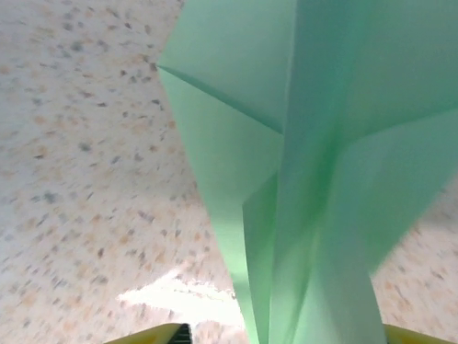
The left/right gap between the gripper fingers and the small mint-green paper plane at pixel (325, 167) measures 17 mm to the right.
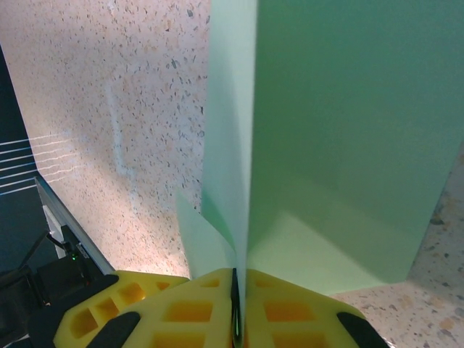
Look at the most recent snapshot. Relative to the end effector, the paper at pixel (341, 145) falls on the right.
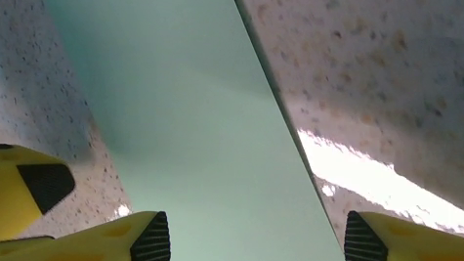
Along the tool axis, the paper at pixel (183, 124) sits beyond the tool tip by 60 mm.
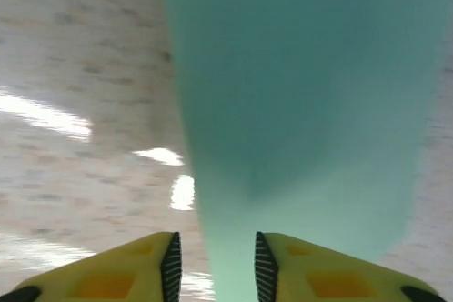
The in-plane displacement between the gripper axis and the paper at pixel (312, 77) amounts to 31 mm to the right and 32 mm up.
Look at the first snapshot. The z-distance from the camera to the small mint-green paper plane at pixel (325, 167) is 127 mm.
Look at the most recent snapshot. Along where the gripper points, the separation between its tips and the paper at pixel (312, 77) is 42 mm.
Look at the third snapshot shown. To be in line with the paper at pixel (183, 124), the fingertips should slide 28 mm to the left.
